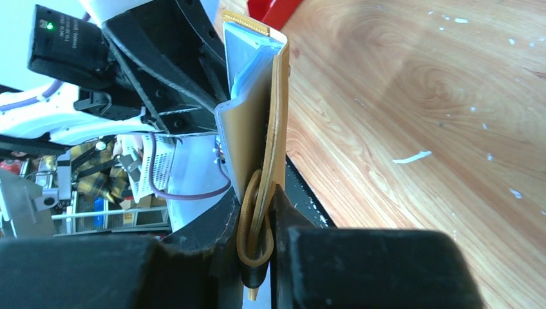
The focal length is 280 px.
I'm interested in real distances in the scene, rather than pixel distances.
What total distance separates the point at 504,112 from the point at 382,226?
12.9 centimetres

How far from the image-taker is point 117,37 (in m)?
0.190

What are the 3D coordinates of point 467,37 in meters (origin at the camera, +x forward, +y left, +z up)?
(0.194, -0.140, 0.082)

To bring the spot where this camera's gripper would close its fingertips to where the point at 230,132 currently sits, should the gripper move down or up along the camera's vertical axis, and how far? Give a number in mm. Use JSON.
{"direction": "up", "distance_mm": 26}

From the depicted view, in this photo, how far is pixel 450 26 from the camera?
20.4cm

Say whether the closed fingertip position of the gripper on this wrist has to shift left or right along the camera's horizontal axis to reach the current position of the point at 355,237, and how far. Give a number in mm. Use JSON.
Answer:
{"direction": "right", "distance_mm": 16}

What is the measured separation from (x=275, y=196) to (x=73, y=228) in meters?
4.583

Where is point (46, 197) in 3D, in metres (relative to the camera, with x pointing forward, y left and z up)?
(0.755, 0.619, -0.124)

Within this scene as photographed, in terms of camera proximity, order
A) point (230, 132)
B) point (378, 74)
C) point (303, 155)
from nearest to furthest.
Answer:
point (230, 132), point (378, 74), point (303, 155)

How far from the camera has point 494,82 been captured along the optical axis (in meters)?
0.181

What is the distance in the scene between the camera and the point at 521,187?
16.8 cm

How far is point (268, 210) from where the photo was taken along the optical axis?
0.110 metres

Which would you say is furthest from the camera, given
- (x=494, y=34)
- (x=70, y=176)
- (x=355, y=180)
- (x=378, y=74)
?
(x=70, y=176)

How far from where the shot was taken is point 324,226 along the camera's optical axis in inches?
12.32

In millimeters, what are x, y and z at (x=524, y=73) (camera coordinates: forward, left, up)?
(168, -156, 49)

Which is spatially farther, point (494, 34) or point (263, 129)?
point (494, 34)

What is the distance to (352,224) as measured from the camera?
27.9 centimetres

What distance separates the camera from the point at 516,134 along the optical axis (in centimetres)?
17.1

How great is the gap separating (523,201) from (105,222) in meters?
4.460

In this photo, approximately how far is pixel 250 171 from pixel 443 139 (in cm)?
16.6

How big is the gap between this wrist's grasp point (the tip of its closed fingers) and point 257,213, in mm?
41

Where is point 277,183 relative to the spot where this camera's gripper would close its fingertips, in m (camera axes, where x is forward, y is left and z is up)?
(-0.023, -0.009, 0.004)

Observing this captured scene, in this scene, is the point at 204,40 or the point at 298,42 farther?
the point at 298,42

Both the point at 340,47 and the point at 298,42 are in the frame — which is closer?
the point at 340,47

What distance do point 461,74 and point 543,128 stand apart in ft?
0.196

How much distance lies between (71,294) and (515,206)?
0.225m

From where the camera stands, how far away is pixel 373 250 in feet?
0.107
